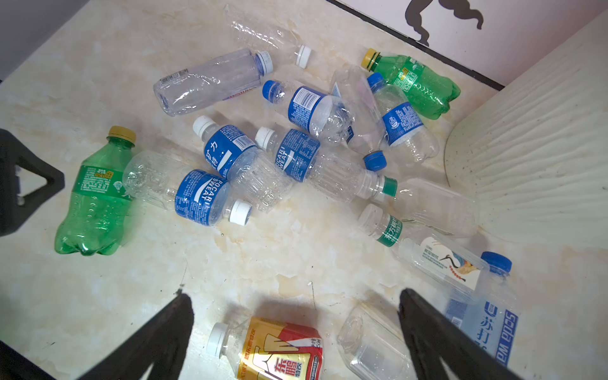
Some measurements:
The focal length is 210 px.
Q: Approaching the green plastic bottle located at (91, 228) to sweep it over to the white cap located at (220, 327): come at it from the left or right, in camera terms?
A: left
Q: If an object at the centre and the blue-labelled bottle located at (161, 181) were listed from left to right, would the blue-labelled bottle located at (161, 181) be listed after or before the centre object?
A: before
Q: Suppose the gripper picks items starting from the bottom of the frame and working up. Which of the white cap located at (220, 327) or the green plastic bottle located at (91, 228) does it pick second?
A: the green plastic bottle
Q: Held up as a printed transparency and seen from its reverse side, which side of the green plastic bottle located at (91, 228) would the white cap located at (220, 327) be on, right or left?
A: left
